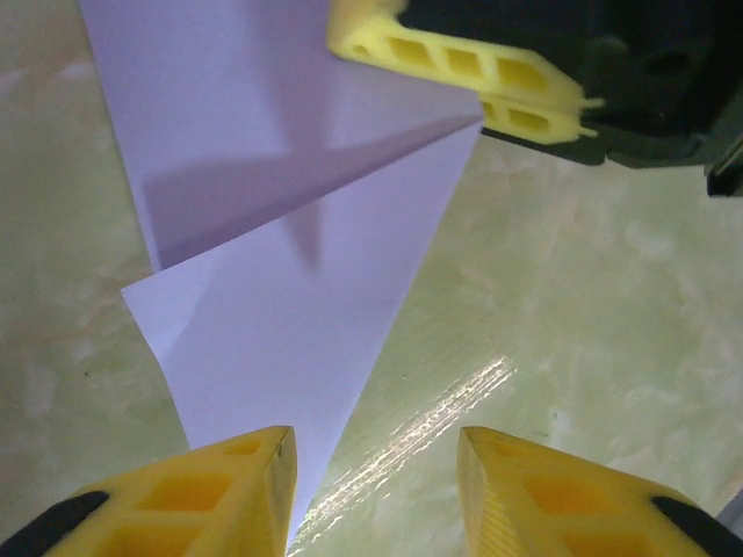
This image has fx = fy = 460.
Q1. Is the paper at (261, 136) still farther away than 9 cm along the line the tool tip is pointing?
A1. no

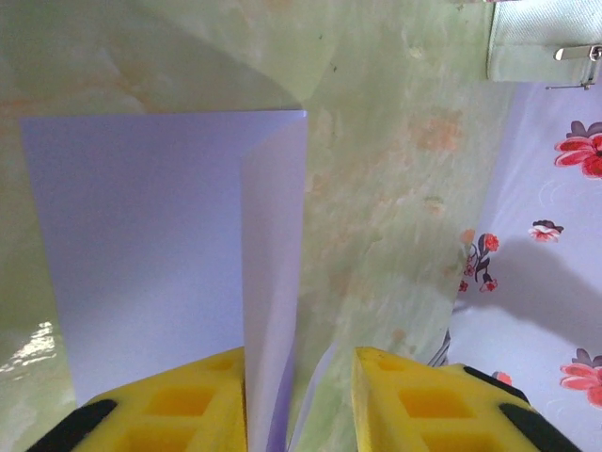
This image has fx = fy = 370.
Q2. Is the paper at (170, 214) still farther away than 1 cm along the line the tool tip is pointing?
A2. yes

